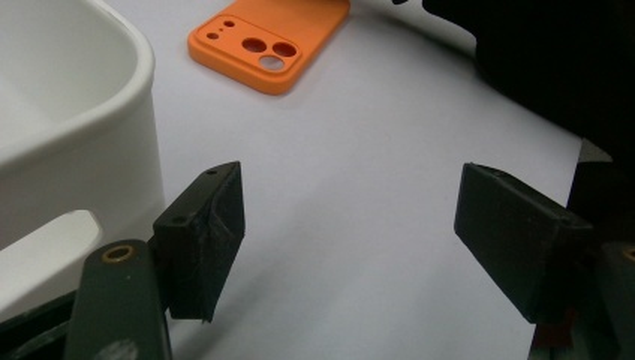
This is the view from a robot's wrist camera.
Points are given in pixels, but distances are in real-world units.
Going straight from point (x=430, y=20) to point (x=322, y=192) covers 261 mm.
Going straight from point (x=59, y=33) to point (x=68, y=261) covers 70 mm.
Going straight from point (x=289, y=293) to point (x=436, y=302) covers 73 mm.
Along the camera's viewing axis, point (x=68, y=261) is 67 mm out.
From the viewpoint of this photo, point (x=289, y=293) is 145 mm away.
The z-distance from the camera to point (x=322, y=192) is 180 mm.
